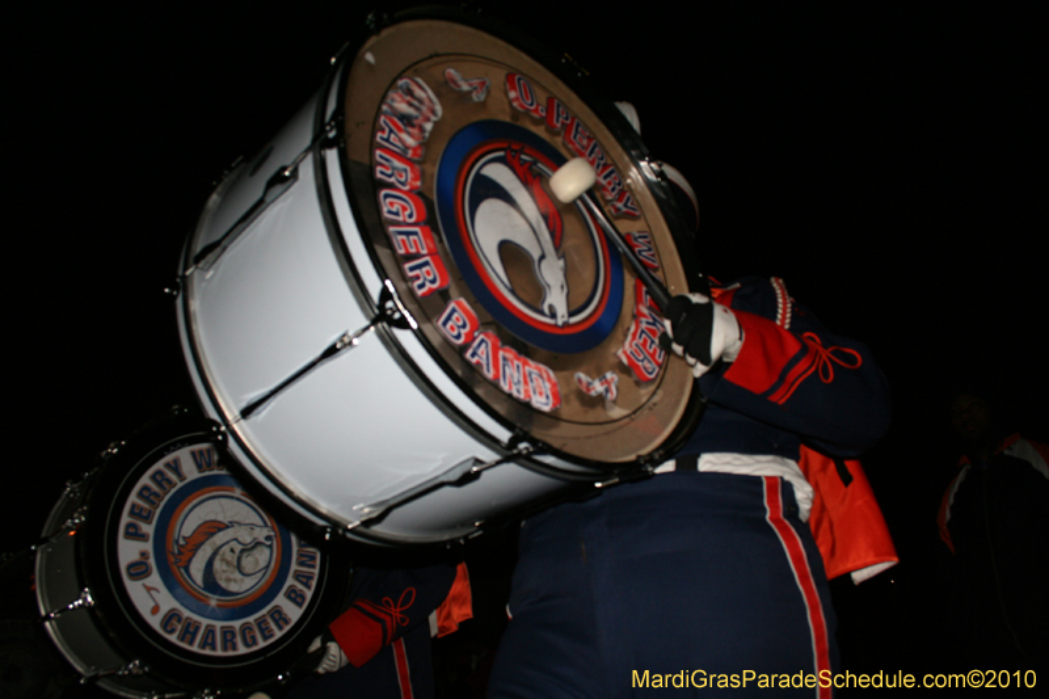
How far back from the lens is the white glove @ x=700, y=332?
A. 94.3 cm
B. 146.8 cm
A

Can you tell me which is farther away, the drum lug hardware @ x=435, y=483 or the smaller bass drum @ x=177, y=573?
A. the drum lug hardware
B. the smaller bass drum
B

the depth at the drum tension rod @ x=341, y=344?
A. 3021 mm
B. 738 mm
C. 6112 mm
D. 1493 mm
B

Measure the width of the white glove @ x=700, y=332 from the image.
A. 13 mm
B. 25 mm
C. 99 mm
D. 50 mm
C

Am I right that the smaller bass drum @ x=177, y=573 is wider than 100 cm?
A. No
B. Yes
A

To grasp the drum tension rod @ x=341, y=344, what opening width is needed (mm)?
13 mm

